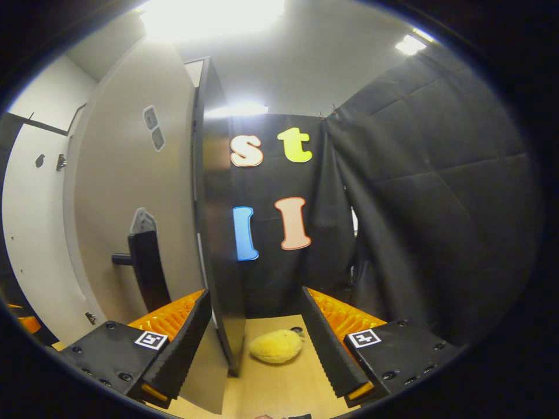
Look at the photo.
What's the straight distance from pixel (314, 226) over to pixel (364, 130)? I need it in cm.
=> 61.5 centimetres
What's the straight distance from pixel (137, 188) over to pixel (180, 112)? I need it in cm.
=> 19.0 centimetres
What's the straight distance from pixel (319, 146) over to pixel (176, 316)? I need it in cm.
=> 112.7 centimetres
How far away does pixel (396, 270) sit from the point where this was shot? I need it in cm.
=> 60.1 centimetres
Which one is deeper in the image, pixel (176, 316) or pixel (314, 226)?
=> Pixel (314, 226)
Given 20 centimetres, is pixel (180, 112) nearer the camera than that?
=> No
